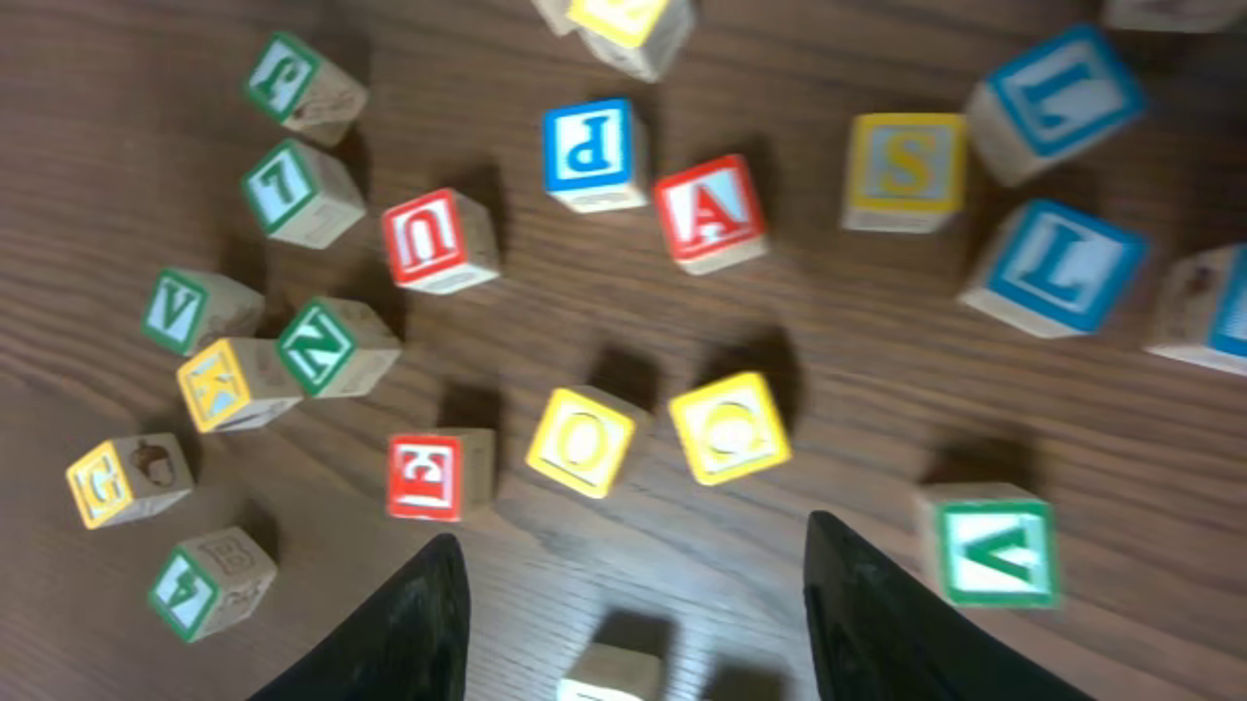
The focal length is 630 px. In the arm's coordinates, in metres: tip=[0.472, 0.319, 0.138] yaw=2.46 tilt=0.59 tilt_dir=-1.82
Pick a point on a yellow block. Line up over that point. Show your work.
Yellow block: at (725, 415)
Going straight down, the gripper lands at: (723, 482)
Offset right in the image ≈ 0.005 m
Offset up in the image ≈ 0.024 m
Image right, in the arm's axes = (cos(yaw), sin(yaw)) = (cos(2.46), sin(2.46)) = (-0.777, 0.630)
Image up, in the arm's axes = (-sin(yaw), cos(yaw)) = (-0.630, -0.777)
Move = offset right × image right + offset up × image up = 0.005 × (-0.777, 0.630) + 0.024 × (-0.630, -0.777) = (-0.019, -0.015) m
New position = tip + move = (0.472, 0.319) + (-0.019, -0.015) = (0.453, 0.304) m
Distance to move = √((-0.019)² + (-0.015)²) = 0.024 m
Lined up before moving (within 0.02 m)? 0.024 ≥ 0.02, so no
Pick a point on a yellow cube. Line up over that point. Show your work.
Yellow cube: at (906, 162)
Going straight down, the gripper lands at: (723, 482)
Offset right in the image ≈ 0.060 m
Offset up in the image ≈ 0.100 m
Image right, in the arm's axes = (cos(yaw), sin(yaw)) = (cos(2.46), sin(2.46)) = (-0.777, 0.630)
Image up, in the arm's axes = (-sin(yaw), cos(yaw)) = (-0.630, -0.777)
Move = offset right × image right + offset up × image up = 0.060 × (-0.777, 0.630) + 0.100 × (-0.630, -0.777) = (-0.110, -0.040) m
New position = tip + move = (0.472, 0.319) + (-0.110, -0.040) = (0.362, 0.279) m
Distance to move = √((-0.110)² + (-0.040)²) = 0.117 m
Lined up before moving (within 0.02 m)? 0.117 ≥ 0.02, so no
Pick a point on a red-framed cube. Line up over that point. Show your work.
Red-framed cube: at (708, 195)
Going straight down, the gripper lands at: (723, 482)
Offset right in the image ≈ 0.001 m
Offset up in the image ≈ 0.094 m
Image right, in the arm's axes = (cos(yaw), sin(yaw)) = (cos(2.46), sin(2.46)) = (-0.777, 0.630)
Image up, in the arm's axes = (-sin(yaw), cos(yaw)) = (-0.630, -0.777)
Move = offset right × image right + offset up × image up = 0.001 × (-0.777, 0.630) + 0.094 × (-0.630, -0.777) = (-0.060, -0.072) m
New position = tip + move = (0.472, 0.319) + (-0.060, -0.072) = (0.412, 0.247) m
Distance to move = √((-0.060)² + (-0.072)²) = 0.094 m
Lined up before moving (within 0.02 m)? 0.094 ≥ 0.02, so no
